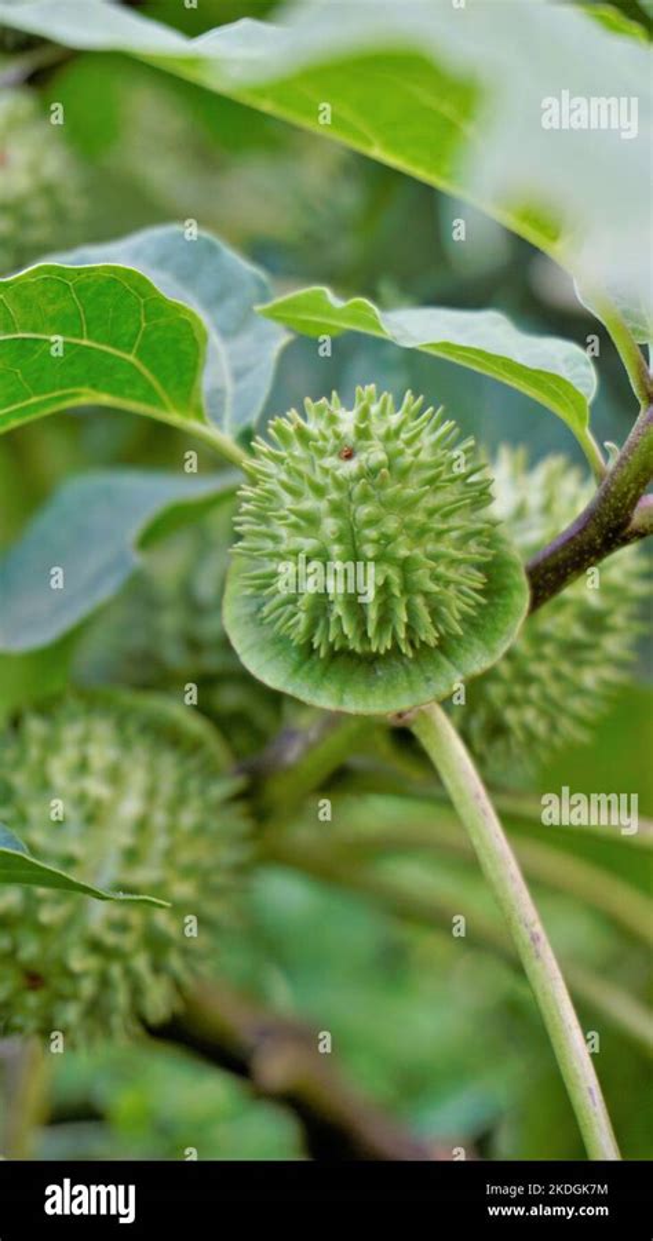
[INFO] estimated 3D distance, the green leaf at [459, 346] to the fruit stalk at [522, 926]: 2.9 inches.
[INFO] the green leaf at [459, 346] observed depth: 10.8 inches.
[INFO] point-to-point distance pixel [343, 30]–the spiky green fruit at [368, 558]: 3.4 inches.
